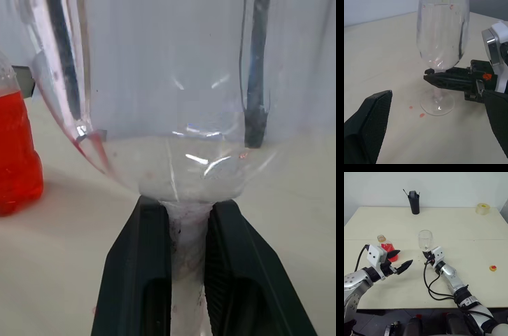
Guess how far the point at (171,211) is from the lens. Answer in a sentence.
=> Looking through the camera, the point at (171,211) is about 7.4 cm away.
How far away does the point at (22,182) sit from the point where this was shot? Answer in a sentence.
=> By my estimate, the point at (22,182) is 21.9 cm from the camera.
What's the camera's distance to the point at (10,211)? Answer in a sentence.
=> The scene depth at the point at (10,211) is 21.8 cm.
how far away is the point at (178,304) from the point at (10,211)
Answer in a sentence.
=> As the crow flies, the point at (10,211) to the point at (178,304) is 19.1 cm.
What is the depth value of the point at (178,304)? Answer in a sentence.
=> The z-distance from the camera to the point at (178,304) is 8.0 cm.
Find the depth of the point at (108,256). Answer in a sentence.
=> The depth of the point at (108,256) is 6.4 cm.
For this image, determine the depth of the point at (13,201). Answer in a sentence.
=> From where the picture was taken, the point at (13,201) is about 21.7 cm away.
